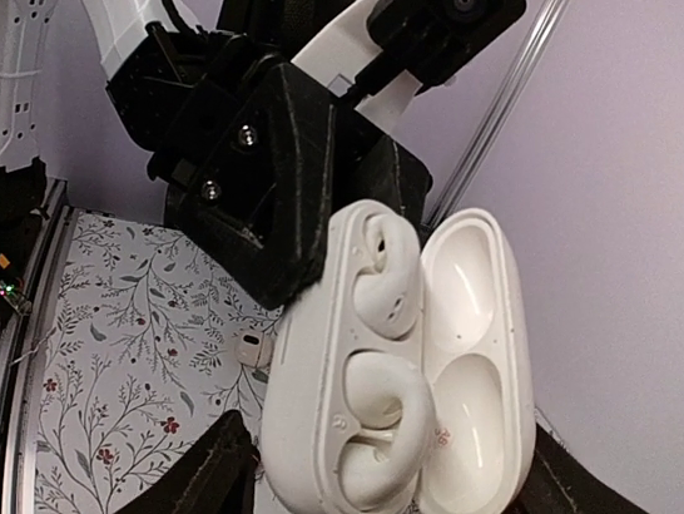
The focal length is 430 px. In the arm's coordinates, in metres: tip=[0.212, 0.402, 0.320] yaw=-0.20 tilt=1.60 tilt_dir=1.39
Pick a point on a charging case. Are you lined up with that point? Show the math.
Charging case: at (466, 341)
Where the gripper would land if lowered straight down: (371, 429)
Error right in the image ≈ 0.000 m
Error up in the image ≈ -0.008 m (as if seen from straight overhead; perspective puts the point's pixel above the landing spot)
Image right, in the arm's axes = (cos(yaw), sin(yaw)) = (cos(-0.20), sin(-0.20)) = (0.980, -0.199)
Image up, in the arm's axes = (-sin(yaw), cos(yaw)) = (0.199, 0.980)
Move = error right * image right + error up * image up = 0.000 * (0.980, -0.199) + (-0.008) * (0.199, 0.980) = (-0.002, -0.008) m
Target = tip + move = (0.212, 0.402) + (-0.002, -0.008) = (0.210, 0.394) m
Length of the move = sqrt((-0.002)^2 + (-0.008)^2) = 0.008 m
Lined up (within 0.02 m)? 0.008 < 0.02, so yes
